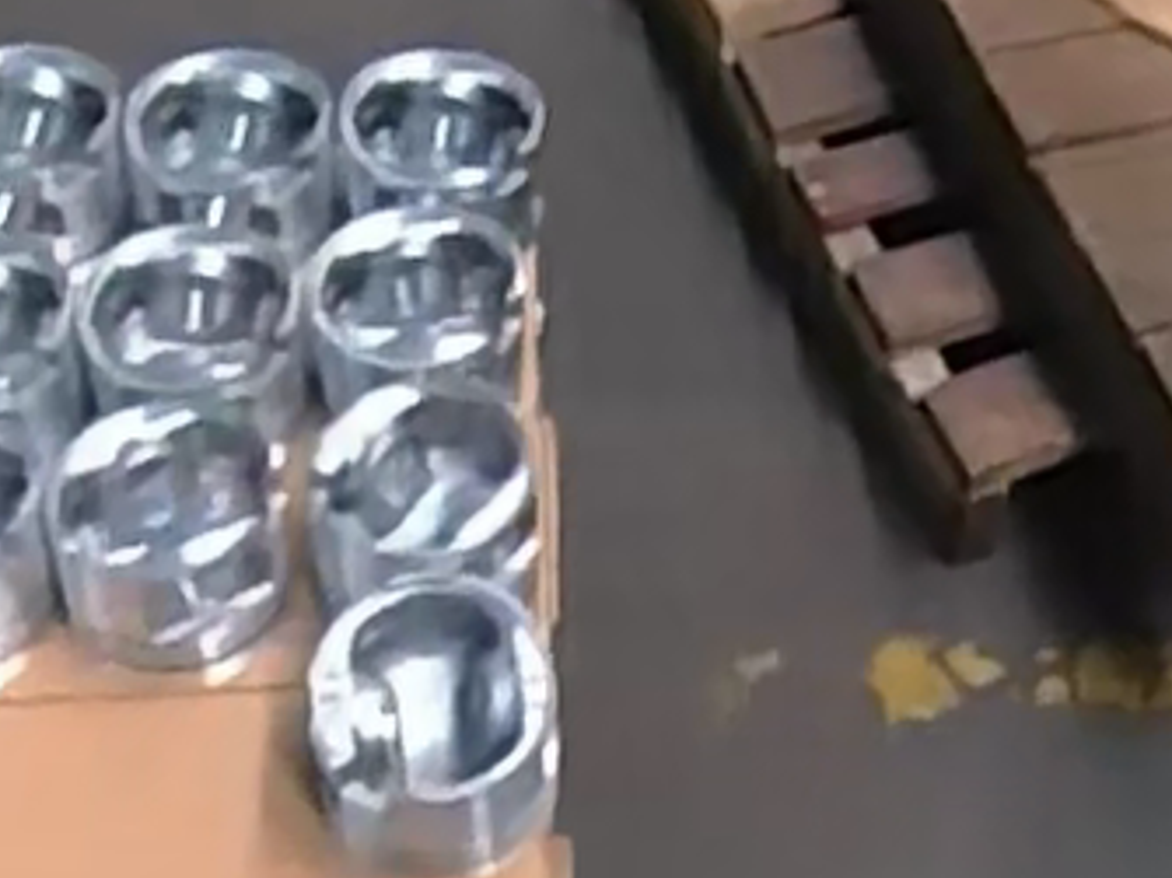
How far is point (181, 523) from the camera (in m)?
1.07
